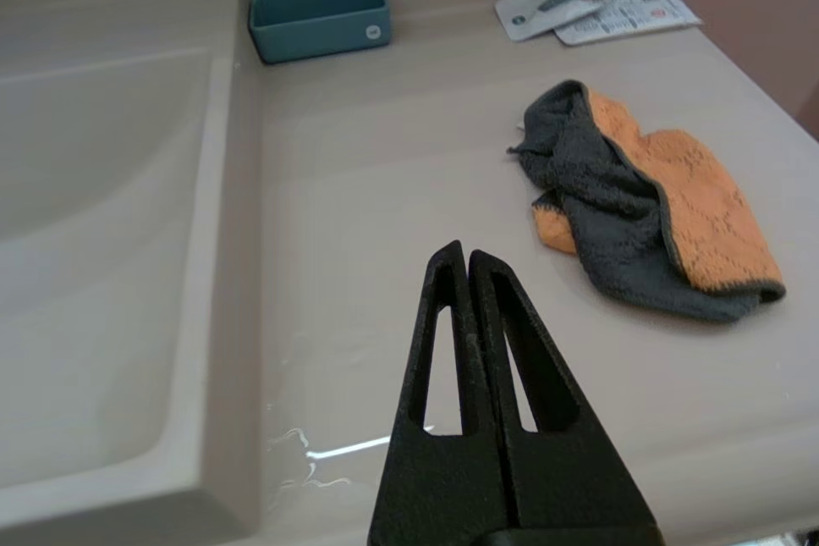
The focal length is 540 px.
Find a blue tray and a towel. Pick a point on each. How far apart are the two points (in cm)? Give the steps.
Blue tray: pixel (315, 16), depth ≈ 48.8 cm
Towel: pixel (642, 209), depth ≈ 29.8 cm
Difference across the image ≈ 30.2 cm
Depth difference = 48.8 − 29.8 = 19.0 cm
Straight-line distance = √(difference across the image² + depth difference²) = √(30.2² + 19.0²) = 35.7 cm
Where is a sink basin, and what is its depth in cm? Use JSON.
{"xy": [70, 391], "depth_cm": 33.7}
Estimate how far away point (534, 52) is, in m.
0.459
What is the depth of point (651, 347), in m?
0.276
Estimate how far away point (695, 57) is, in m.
0.437
